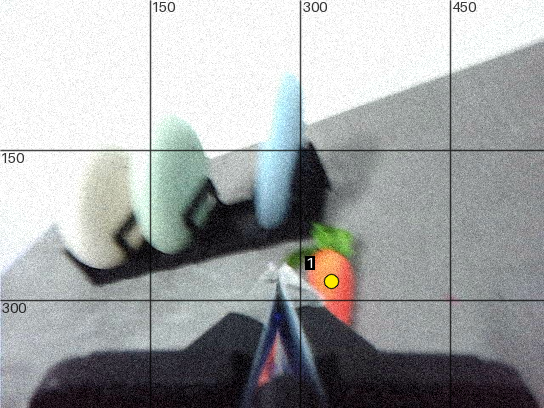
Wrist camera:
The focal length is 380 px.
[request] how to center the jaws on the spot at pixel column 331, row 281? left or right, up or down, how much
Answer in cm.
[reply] right 5.0cm / down 12.7cm
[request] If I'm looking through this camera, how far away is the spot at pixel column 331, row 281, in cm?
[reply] around 35.9cm
